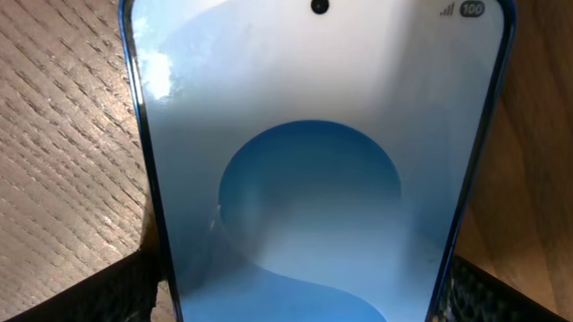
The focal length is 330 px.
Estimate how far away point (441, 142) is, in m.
0.076
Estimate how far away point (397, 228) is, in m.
0.084
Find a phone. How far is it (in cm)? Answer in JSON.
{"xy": [316, 78], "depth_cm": 6.9}
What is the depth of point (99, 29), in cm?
6.7
